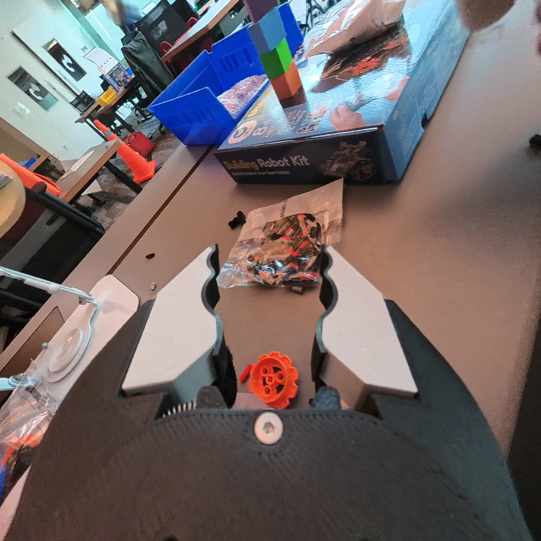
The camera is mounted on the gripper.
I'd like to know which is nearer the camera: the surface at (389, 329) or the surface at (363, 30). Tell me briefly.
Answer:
Going with the surface at (389, 329).
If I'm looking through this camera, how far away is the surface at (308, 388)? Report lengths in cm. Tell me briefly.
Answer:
Roughly 16.3 centimeters from the viewpoint.
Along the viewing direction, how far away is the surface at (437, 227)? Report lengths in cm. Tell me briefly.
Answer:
Somewhere near 17.9 centimeters.
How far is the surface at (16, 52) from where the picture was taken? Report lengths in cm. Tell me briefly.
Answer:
I'd say 471.2 centimeters.
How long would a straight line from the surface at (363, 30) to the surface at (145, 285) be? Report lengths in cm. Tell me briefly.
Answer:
Approximately 40.9 centimeters.
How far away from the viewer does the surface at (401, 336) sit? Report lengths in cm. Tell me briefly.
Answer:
It's roughly 7.5 centimeters from the lens.
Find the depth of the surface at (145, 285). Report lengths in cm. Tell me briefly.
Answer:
Depth: 33.4 centimeters.
